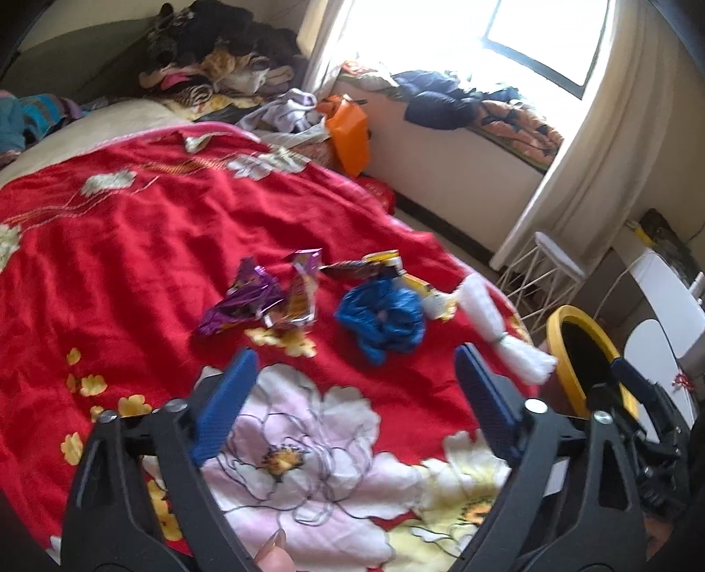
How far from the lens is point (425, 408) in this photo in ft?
0.631

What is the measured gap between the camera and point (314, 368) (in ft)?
0.602

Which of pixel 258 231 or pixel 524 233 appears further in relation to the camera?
pixel 524 233

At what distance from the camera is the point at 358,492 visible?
129 mm

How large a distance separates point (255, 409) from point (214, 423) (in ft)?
0.281

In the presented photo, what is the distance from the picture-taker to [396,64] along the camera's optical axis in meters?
1.490

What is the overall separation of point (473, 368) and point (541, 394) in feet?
1.047

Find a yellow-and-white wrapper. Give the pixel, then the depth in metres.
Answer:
(425, 294), 0.241 metres

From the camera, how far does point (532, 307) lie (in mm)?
1241

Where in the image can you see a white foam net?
(482, 308)

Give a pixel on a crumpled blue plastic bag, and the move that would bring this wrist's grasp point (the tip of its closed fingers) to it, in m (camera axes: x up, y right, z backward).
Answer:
(381, 319), offset (0.003, 0.023, -0.090)

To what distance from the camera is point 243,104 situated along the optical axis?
122.6 cm

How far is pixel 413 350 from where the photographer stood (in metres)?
0.219

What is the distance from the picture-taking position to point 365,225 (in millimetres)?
320

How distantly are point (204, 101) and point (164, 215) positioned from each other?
1.359 meters

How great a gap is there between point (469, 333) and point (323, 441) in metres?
0.175

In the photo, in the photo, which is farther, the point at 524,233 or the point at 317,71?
the point at 317,71

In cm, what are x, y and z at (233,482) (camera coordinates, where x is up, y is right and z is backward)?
(-11.3, -6.7, -10.9)

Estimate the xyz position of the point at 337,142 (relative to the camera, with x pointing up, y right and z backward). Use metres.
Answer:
(0.714, -0.081, -1.277)

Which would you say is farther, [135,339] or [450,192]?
[450,192]

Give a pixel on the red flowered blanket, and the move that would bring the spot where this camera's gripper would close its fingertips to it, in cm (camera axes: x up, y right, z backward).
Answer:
(132, 247), offset (6.5, -20.2, -5.6)
